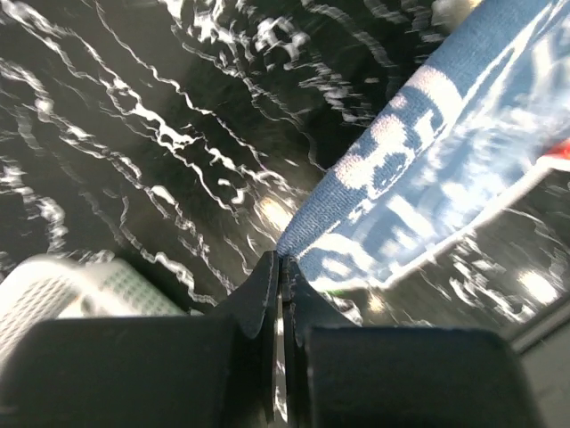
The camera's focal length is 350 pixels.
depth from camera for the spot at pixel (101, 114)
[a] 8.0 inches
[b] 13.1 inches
b
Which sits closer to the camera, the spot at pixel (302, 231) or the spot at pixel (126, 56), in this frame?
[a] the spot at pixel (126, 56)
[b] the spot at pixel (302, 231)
b
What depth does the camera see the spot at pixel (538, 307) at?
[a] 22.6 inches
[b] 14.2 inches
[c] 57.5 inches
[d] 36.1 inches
b
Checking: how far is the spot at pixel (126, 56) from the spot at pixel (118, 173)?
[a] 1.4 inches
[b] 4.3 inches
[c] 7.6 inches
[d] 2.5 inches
b
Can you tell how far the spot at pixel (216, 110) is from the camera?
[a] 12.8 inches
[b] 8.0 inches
a
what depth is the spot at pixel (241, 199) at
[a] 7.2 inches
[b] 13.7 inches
b
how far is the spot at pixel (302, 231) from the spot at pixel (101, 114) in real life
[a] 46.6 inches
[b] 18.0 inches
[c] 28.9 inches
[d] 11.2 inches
d
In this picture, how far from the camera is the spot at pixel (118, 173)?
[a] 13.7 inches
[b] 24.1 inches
a
